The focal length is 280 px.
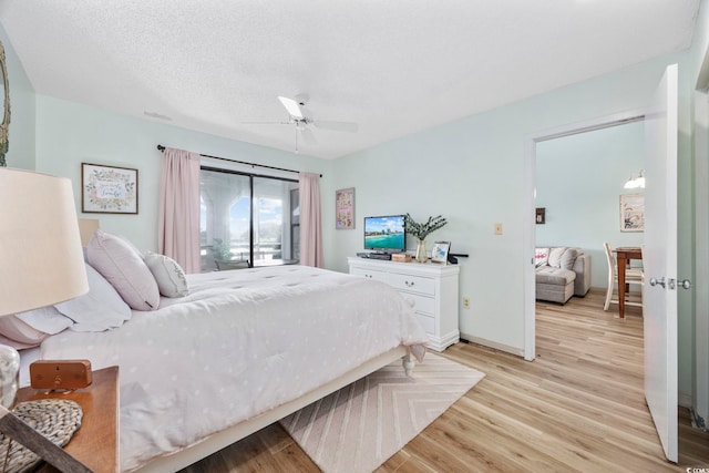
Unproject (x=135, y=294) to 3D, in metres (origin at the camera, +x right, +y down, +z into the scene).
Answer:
(-1.02, 0.27, 1.32)

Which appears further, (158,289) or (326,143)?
(326,143)

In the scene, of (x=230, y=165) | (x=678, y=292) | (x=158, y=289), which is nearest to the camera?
(x=158, y=289)

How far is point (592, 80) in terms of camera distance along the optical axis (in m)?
2.35

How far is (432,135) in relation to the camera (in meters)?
3.46

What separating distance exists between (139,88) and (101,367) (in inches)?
96.0

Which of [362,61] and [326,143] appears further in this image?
[326,143]

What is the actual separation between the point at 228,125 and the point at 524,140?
3.20 meters

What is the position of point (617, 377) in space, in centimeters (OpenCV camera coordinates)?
(215, 115, 231)

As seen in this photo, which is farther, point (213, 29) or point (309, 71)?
point (309, 71)

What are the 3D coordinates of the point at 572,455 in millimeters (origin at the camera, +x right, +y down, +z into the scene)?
(1177, 1186, 1530)

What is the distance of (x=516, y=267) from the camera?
2.76 m

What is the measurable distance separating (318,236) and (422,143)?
7.27 ft

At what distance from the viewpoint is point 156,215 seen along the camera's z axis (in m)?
3.34

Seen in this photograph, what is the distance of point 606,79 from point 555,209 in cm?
425

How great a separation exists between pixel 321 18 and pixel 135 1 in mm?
1006

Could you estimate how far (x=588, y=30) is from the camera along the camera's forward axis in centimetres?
178

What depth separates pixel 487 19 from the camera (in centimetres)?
167

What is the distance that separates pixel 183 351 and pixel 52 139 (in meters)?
2.96

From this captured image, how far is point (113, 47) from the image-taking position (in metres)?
1.90

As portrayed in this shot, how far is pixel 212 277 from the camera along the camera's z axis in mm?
2316

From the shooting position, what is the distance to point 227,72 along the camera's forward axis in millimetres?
2215

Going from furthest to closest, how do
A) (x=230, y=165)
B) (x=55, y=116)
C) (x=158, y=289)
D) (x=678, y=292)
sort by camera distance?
(x=230, y=165)
(x=55, y=116)
(x=678, y=292)
(x=158, y=289)
